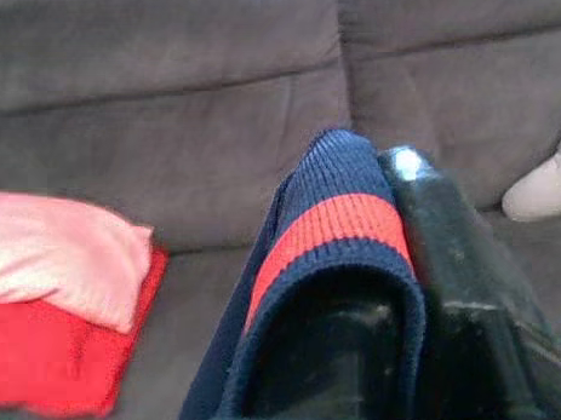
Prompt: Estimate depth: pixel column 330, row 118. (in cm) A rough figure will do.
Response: 86

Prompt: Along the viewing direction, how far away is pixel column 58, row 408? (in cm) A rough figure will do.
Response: 64

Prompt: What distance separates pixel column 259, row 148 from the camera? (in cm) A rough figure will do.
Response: 87

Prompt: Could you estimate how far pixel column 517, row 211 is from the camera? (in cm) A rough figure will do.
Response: 83

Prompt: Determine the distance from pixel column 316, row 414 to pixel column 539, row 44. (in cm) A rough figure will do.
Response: 92

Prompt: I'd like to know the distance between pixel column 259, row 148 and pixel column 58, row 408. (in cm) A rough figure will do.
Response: 49

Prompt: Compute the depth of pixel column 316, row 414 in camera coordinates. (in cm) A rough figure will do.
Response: 7

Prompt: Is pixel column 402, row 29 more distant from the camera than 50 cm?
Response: yes

